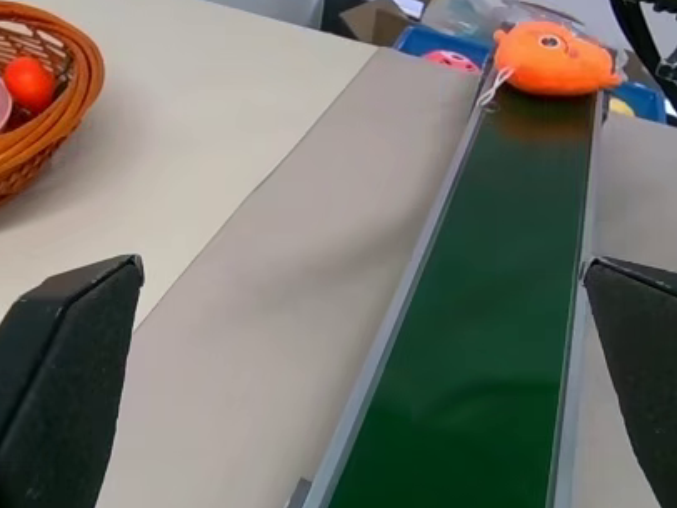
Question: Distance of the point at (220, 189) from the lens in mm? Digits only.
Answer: 469

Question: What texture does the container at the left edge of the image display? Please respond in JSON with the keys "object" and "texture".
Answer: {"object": "basket", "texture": "woven"}

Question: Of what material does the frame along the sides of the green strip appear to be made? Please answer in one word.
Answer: Metal

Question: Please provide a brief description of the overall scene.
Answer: A conveyor with a green surface runs across a pale tabletop between two dark gripper fingers, and an orange fish-shaped toy rests at its far end. A brown basket holding a few items stands at the left. Blue containers and assorted clutter are visible in the background.

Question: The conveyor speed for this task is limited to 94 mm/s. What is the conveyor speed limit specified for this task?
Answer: 94 mm/s

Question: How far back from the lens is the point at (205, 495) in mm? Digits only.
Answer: 294

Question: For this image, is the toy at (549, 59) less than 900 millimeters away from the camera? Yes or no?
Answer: yes

